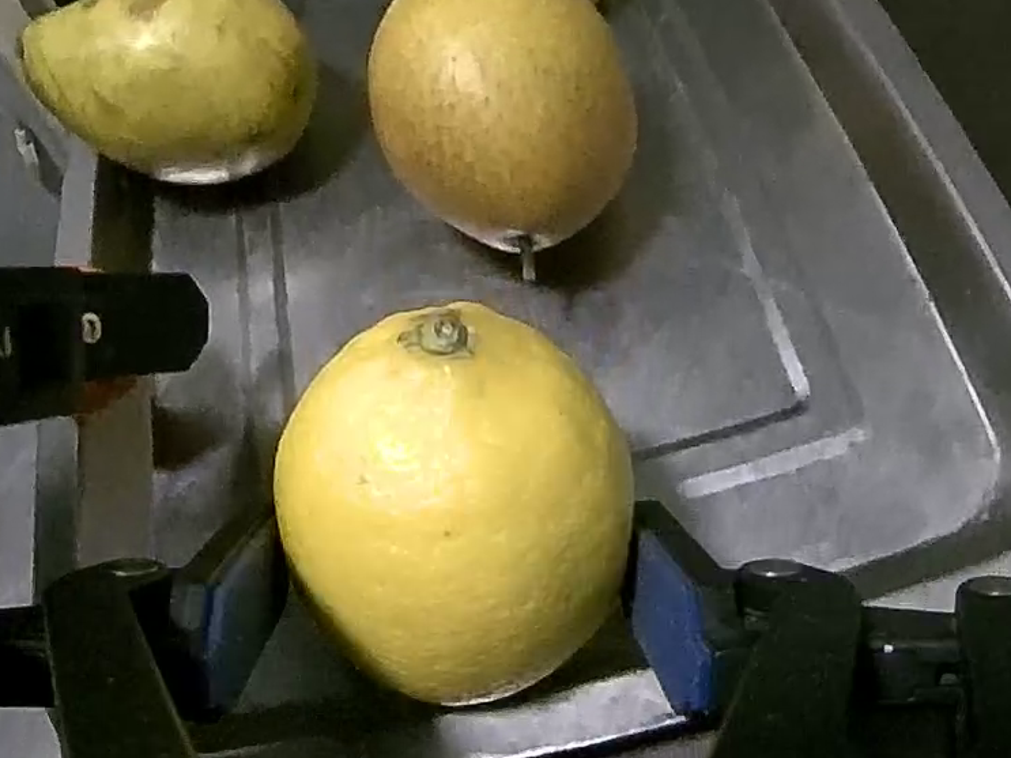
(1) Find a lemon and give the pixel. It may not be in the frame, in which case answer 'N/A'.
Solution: (453, 500)
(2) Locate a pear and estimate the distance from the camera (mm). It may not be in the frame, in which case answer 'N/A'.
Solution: (501, 91), 190 mm
